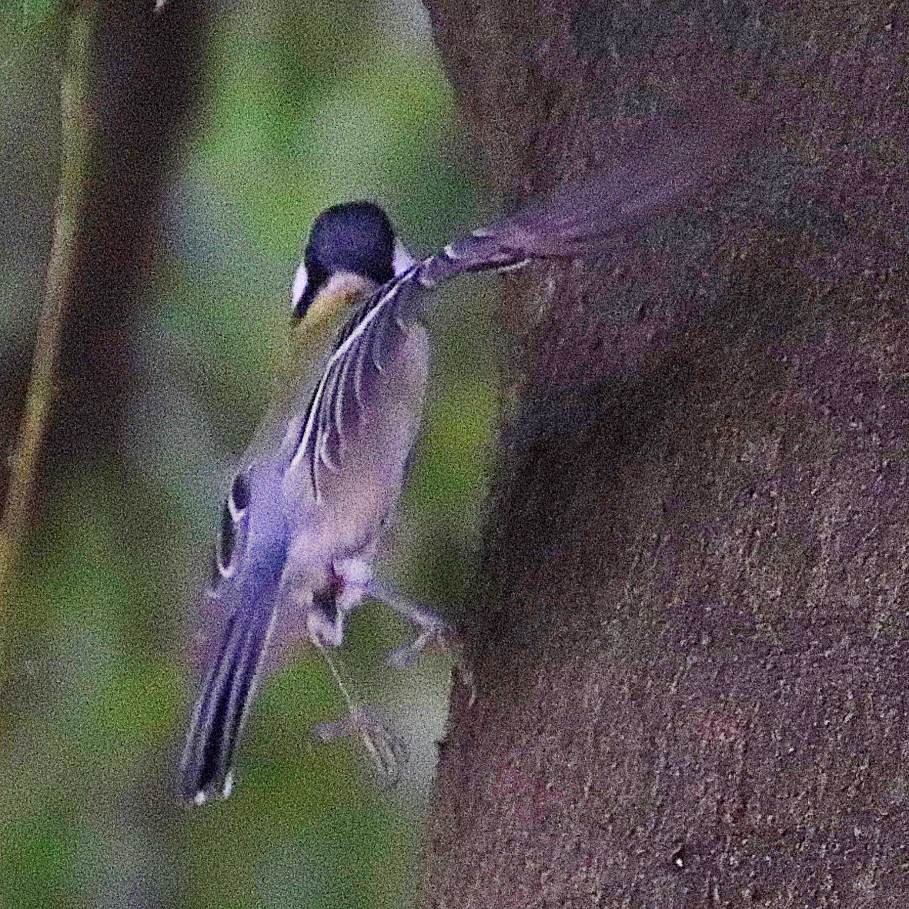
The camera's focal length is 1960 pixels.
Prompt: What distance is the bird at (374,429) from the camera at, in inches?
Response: 15.9 inches.

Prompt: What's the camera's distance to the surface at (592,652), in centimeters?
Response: 40.3 centimeters.

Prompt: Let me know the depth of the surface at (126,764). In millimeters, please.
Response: 509 millimeters.

